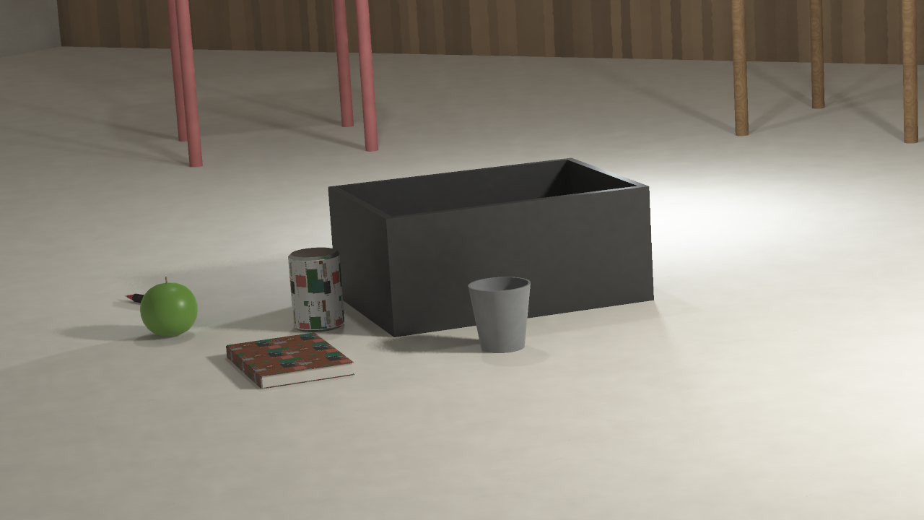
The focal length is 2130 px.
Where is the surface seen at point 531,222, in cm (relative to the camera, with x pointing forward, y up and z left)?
(304.3, 5.4, -9.9)

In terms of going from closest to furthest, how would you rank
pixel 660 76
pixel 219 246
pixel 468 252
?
pixel 468 252, pixel 219 246, pixel 660 76

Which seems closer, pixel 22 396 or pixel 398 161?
pixel 22 396

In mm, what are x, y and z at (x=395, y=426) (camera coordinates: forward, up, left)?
(2579, -201, 80)

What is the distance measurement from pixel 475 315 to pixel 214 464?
545 millimetres

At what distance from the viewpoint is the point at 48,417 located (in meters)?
2.708

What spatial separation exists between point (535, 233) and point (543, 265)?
0.160 feet

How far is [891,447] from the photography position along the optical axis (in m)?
2.385

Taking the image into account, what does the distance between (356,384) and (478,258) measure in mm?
341

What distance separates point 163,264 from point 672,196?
95.2cm

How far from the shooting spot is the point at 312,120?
201.41 inches

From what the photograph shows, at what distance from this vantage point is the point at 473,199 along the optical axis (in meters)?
3.317

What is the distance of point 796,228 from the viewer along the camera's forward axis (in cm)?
356.4

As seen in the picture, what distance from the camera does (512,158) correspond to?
441.3 centimetres

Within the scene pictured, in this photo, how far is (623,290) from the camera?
311.1cm

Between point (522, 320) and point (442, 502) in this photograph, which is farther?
point (522, 320)

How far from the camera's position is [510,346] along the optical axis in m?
2.885
